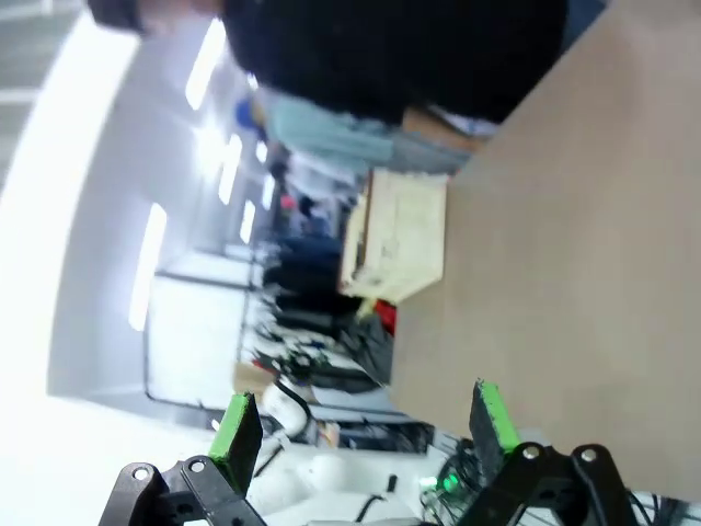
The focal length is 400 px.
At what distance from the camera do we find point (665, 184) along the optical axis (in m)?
0.326

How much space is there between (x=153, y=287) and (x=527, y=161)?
2188mm

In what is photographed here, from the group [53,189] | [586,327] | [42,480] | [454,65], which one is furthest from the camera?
[53,189]

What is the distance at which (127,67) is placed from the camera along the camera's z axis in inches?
79.08

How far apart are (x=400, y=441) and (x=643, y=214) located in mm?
2816

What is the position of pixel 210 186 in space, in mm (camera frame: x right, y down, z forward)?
(-1216, -751, 3334)

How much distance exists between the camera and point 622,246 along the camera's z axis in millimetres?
389

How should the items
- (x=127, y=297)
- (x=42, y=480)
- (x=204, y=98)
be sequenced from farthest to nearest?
(x=204, y=98)
(x=127, y=297)
(x=42, y=480)

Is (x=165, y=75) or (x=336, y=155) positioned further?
(x=165, y=75)

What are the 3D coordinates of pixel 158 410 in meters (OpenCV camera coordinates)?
(-1.152, 0.822, 2.148)

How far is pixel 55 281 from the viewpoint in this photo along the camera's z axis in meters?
1.675

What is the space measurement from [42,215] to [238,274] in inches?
48.37

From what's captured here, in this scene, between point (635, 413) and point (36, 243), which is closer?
point (635, 413)

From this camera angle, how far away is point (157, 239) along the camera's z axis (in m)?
2.579

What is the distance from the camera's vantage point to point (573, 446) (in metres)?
0.410

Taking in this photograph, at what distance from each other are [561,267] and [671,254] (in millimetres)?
196

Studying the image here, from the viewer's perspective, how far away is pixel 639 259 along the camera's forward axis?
36.0 centimetres

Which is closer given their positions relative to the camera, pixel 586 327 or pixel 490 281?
pixel 586 327

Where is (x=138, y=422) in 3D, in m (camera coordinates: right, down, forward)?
(-0.978, 0.688, 1.607)

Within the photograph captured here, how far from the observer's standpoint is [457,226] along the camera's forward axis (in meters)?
0.908

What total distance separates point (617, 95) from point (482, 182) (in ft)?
1.328

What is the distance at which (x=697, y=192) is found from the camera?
11.11 inches

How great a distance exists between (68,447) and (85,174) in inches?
55.82
